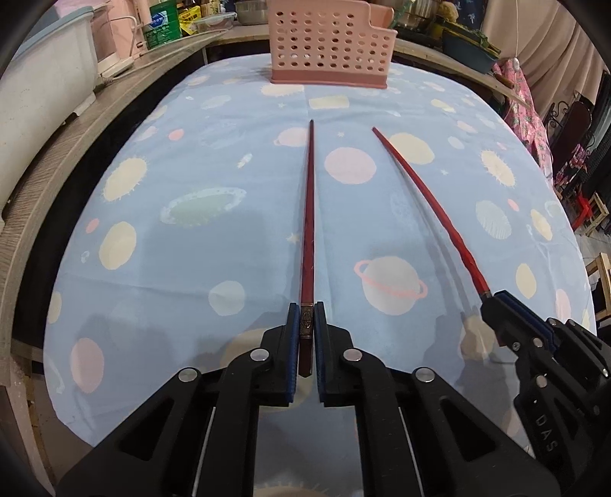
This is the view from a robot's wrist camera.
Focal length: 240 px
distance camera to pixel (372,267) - 0.155 meters
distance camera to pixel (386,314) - 0.139 meters
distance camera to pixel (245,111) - 0.247 meters
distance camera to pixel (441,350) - 0.126 meters
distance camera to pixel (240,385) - 0.062 meters
